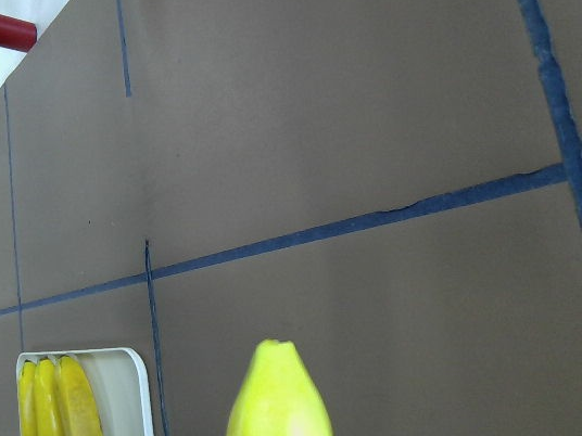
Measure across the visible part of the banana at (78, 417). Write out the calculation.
True size ~ 4.0 cm
Endpoints: (63, 420), (98, 415)
Size in the image = sqrt((98 - 63)**2 + (420 - 415)**2) = 35 px
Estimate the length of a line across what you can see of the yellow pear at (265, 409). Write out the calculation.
True size ~ 2.6 cm
Endpoints: (232, 409), (325, 409)
Size in the image = 325 - 232 = 93 px
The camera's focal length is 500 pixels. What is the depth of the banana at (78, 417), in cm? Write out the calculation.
Depth = focal length * true size / size in the image = 500 * 4.0 / 35 = 57.1 cm
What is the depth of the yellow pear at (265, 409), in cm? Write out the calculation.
Depth = focal length * true size / size in the image = 500 * 2.6 / 93 = 14.0 cm
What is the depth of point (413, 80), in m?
0.314
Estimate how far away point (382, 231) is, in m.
0.328
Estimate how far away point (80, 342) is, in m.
0.659
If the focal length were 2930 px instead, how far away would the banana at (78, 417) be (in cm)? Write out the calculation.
Depth = focal length * true size / size in the image = 2930 * 4.0 / 35 = 334.9 cm
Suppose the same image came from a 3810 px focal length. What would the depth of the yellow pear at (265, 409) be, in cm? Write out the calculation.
Depth = focal length * true size / size in the image = 3810 * 2.6 / 93 = 106.5 cm
